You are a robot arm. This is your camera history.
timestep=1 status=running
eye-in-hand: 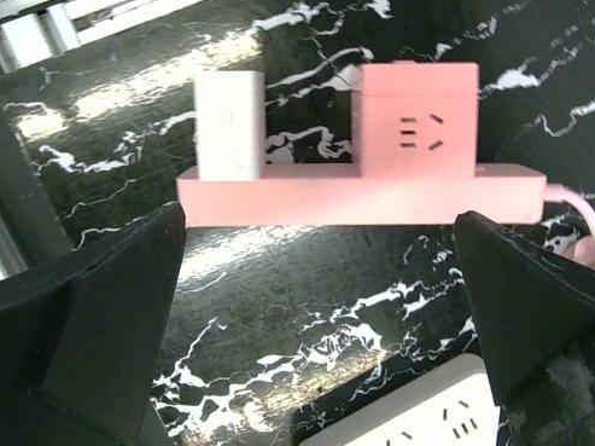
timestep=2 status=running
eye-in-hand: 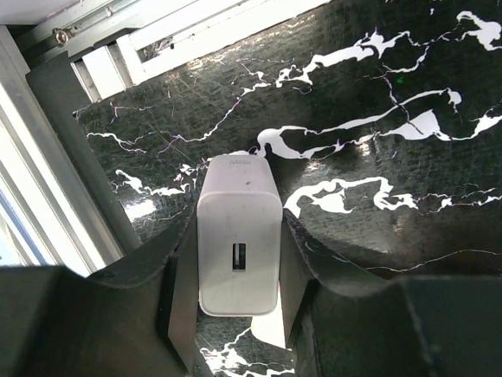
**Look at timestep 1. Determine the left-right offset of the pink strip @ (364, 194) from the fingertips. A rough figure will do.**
right 20 millimetres

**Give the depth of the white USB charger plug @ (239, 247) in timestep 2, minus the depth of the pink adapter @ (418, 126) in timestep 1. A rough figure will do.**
-108 millimetres

